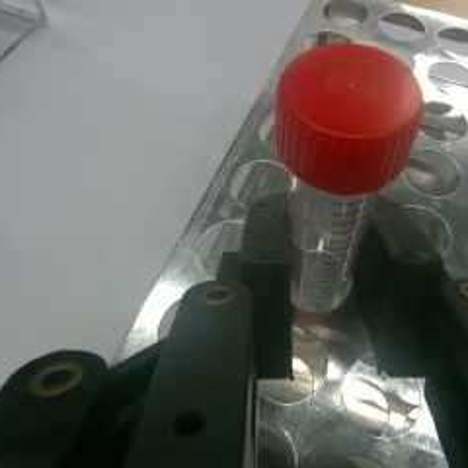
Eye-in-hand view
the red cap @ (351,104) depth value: 6 cm
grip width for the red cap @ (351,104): 2 cm
